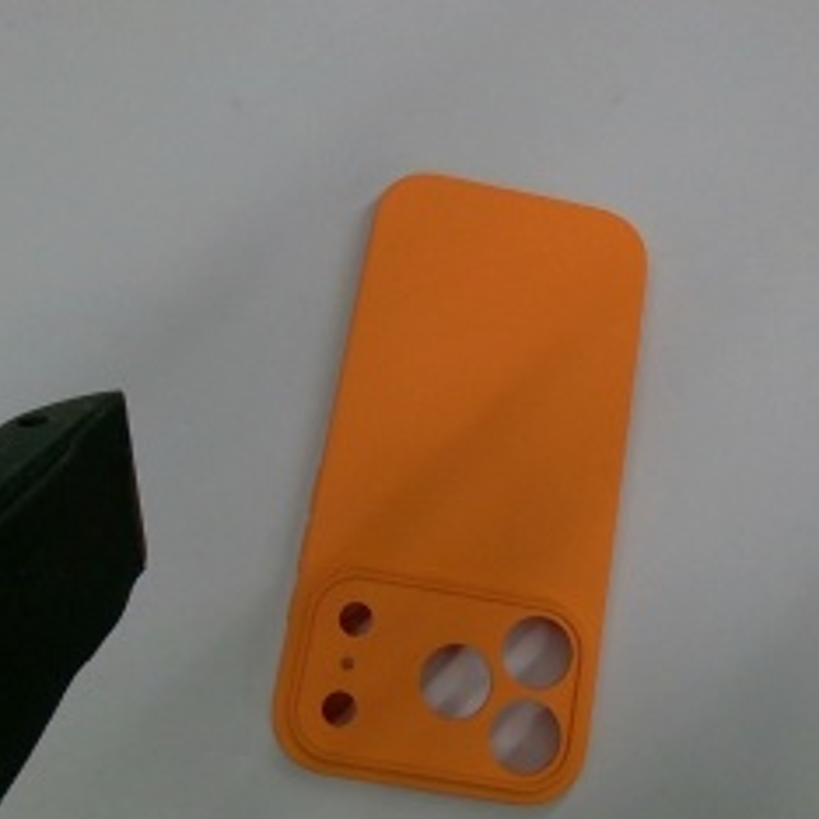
In this image, is the orange case narrower than 20 centimetres? True or false?
=> true
What is the length of the orange case at its widest or tallest, whichever is longer? Tell me briefly.
=> The length of the orange case is about 15.0 centimetres.
What depth would a depth sensor at the camera report for the orange case? Use a full sentence.
=> The camera's distance to the orange case comes out to 18.4 centimetres.
